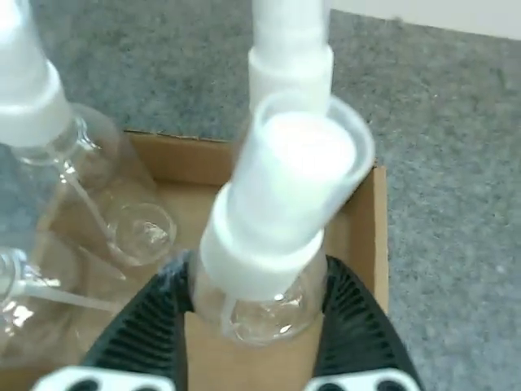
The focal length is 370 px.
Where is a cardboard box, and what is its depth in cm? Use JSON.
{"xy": [189, 169], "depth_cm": 20.1}
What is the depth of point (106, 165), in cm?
12.9
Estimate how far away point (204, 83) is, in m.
0.25
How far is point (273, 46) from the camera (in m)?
0.09
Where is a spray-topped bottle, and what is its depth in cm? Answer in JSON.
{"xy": [290, 56], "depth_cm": 8.7}
